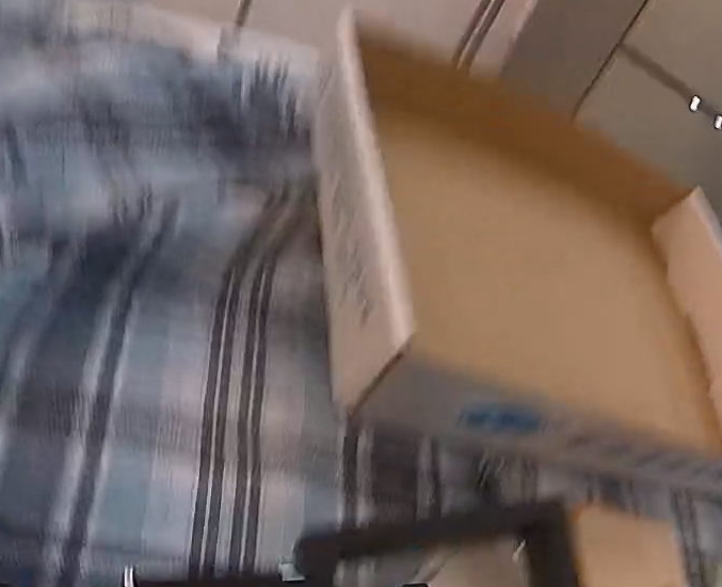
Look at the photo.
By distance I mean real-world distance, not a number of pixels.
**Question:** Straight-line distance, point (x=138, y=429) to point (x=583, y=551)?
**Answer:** 13.7 centimeters

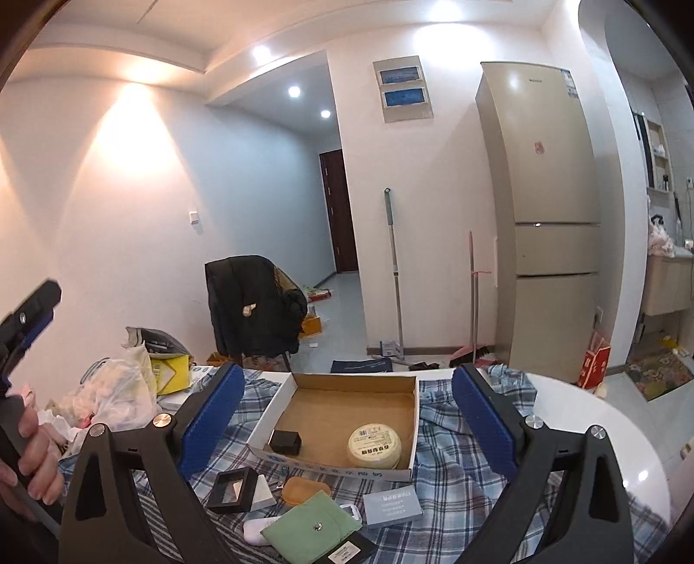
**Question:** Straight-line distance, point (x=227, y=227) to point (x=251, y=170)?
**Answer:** 79.3 centimeters

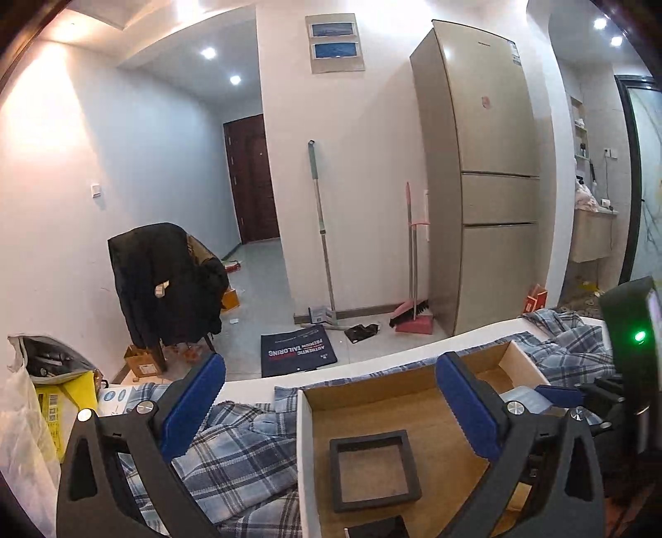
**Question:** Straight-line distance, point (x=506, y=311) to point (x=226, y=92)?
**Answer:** 403.5 centimeters

